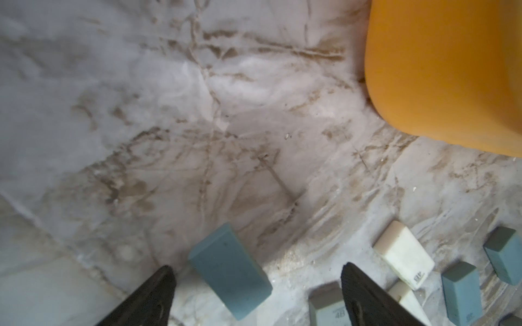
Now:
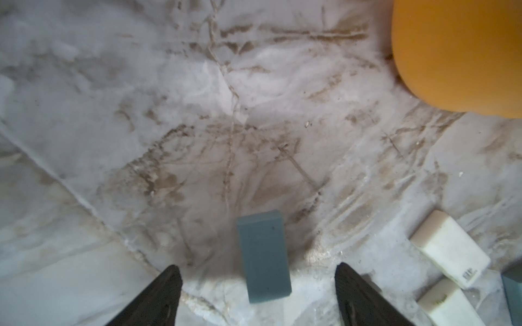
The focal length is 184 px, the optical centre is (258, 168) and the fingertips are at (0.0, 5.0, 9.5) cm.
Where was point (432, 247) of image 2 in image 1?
[391, 254]
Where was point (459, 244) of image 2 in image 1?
[412, 251]
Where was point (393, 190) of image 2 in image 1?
[360, 202]
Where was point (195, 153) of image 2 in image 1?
[169, 159]
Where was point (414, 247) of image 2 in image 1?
[376, 254]
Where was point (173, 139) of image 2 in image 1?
[144, 142]
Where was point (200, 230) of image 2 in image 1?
[171, 242]
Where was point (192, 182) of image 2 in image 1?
[165, 190]
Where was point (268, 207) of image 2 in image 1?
[246, 218]
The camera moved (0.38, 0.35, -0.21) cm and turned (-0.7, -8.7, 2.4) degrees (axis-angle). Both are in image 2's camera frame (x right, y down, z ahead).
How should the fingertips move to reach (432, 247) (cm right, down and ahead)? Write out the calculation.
Match in image 1: (391, 254)
Lens distortion: small
With the camera's turn undone = (391, 254) rotated by (0.7, 8.7, -2.4) degrees = (442, 256)
Shift in x = 442 − 432 = 10 px
Pixels from centre = 442 − 258 = 184 px
Depth = (focal length × move right − pixels from centre × move ahead) / shift = (184 × 0.38 − 184 × (-0.21)) / 10 = (69.92 − (-38.64)) / 10 = 108.56 / 10 = 10.9 cm
Right of the camera ≈ 10.4 cm
Down from the camera ≈ 4.3 cm
Offset = (right, down, depth) − fingertips = (10.4, 4.3, 10.9) − (0.0, 5.0, 9.5) = (10.4, -0.7, 1.4) cm
Between the fingers? no
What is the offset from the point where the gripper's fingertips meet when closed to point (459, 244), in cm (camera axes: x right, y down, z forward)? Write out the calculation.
Match in image 1: (412, 251)
Lens distortion: small
With the camera's turn undone = (412, 251) rotated by (0.7, 8.7, -2.4) degrees = (470, 253)
Shift in x = 470 − 459 = 11 px
Pixels from centre = 470 − 258 = 212 px
Depth = (focal length × move right − pixels from centre × move ahead) / shift = (184 × 0.38 − 212 × (-0.21)) / 11 = (69.92 − (-44.52)) / 11 = 114.44 / 11 = 10.4 cm
Right of the camera ≈ 11.4 cm
Down from the camera ≈ 4.0 cm
Offset = (right, down, depth) − fingertips = (11.4, 4.0, 10.4) − (0.0, 5.0, 9.5) = (11.4, -1.0, 0.9) cm
Between the fingers? no
